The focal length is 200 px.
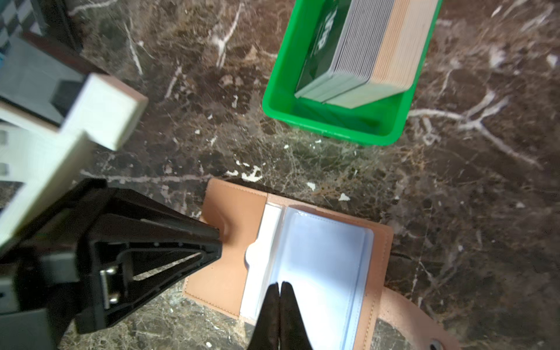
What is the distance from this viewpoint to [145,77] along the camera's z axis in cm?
24.2

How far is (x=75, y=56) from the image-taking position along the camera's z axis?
89mm

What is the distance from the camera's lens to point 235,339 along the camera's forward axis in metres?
0.17

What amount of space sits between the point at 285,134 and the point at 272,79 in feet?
0.16

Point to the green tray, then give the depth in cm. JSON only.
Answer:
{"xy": [274, 100], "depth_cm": 15.0}

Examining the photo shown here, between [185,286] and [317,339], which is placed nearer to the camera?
[317,339]

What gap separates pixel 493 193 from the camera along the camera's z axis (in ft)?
0.44

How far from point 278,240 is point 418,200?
11.2 cm

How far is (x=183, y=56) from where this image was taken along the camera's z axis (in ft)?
0.75

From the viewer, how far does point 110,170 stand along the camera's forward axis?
0.24 metres

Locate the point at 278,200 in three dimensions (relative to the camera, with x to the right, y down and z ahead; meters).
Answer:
(0.000, 0.015, 0.171)

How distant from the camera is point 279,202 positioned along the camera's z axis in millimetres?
171

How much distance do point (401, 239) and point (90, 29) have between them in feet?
1.51

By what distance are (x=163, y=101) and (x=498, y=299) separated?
0.34 meters

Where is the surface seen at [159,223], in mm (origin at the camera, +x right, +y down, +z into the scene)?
(-91, 30, 151)

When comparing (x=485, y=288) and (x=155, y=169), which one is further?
(x=155, y=169)

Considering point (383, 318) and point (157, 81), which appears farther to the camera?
point (157, 81)

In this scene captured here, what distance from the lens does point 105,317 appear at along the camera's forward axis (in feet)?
0.38
